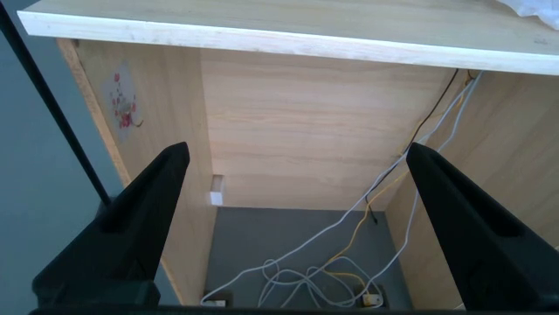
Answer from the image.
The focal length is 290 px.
lens-to-point at (x=510, y=83) distance:
67.7 cm.
distant one of the point at (x=407, y=265), the point at (x=500, y=32):
The point at (x=407, y=265).
farther of the point at (x=514, y=136) and the point at (x=334, y=106):
The point at (x=334, y=106).
